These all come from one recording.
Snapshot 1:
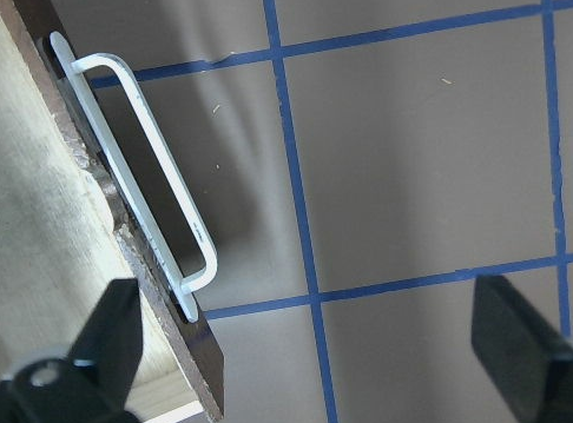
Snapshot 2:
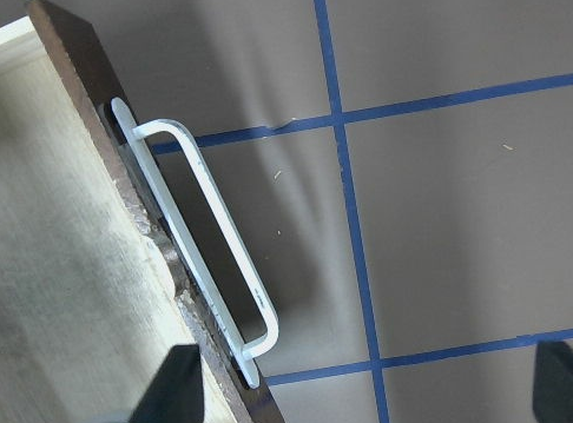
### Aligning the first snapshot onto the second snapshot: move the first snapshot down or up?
Down.

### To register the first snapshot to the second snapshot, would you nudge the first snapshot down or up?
Down.

